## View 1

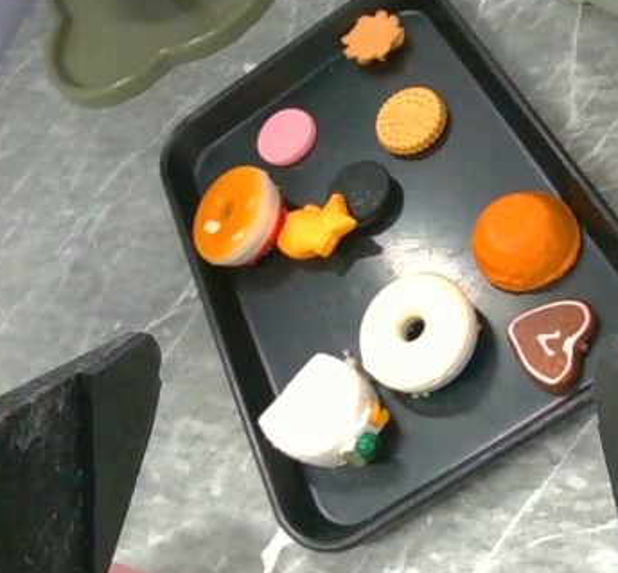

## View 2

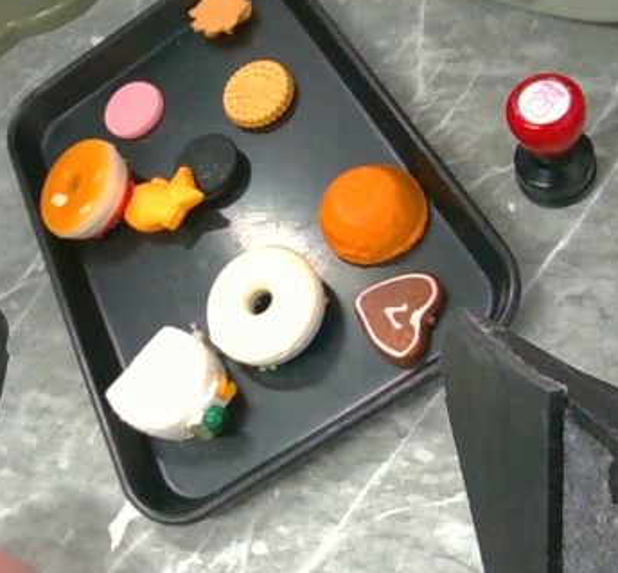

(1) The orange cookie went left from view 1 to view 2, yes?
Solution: yes
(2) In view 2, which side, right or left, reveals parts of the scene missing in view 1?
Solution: right
